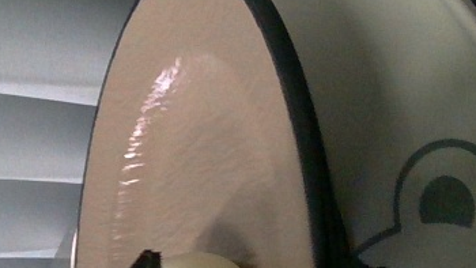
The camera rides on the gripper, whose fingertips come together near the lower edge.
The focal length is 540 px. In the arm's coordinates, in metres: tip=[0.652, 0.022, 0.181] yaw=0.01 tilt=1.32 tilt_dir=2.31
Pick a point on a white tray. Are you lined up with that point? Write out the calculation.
White tray: at (423, 99)
Where the gripper would land if lowered straight down: (232, 265)
Error right in the picture ≈ -0.008 m, after correcting for the viewing angle (in raw pixels, the point is right of the landing spot)
Error up in the picture ≈ 0.044 m
Picture right, in the arm's axes = (cos(yaw), sin(yaw)) = (cos(0.01), sin(0.01)) = (1.000, 0.010)
Picture up, in the arm's axes = (-sin(yaw), cos(yaw)) = (-0.010, 1.000)
Move = error right * picture right + error up * picture up = -0.008 * (1.000, 0.010) + 0.044 * (-0.010, 1.000) = (-0.008, 0.044) m
New position = tip + move = (0.652, 0.022) + (-0.008, 0.044) = (0.644, 0.066) m
Distance to move = sqrt((-0.008)^2 + 0.044^2) = 0.045 m
Lined up (within 0.02 m)? 0.045 >= 0.02, so no
